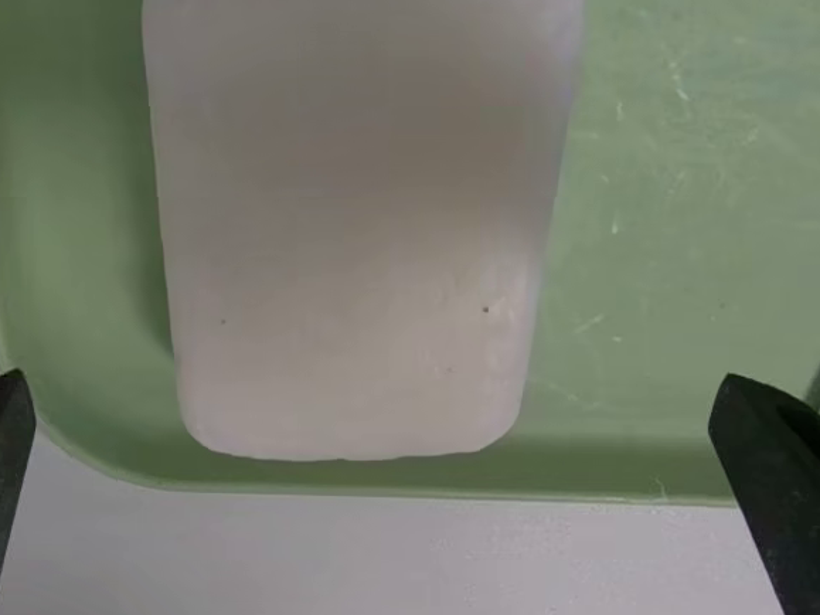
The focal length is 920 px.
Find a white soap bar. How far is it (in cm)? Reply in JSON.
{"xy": [364, 47], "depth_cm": 12.1}
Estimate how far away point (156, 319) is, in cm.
17.6
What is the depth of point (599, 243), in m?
0.167
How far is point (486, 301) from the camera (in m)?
0.142
